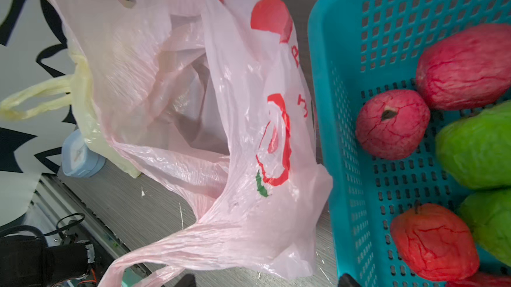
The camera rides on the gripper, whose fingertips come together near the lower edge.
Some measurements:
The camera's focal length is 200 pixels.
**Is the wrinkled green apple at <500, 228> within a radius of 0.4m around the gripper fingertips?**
yep

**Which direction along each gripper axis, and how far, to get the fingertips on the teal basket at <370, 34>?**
right by 0.097m; up by 0.115m; forward by 0.173m

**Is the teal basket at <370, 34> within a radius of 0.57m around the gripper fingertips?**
yep

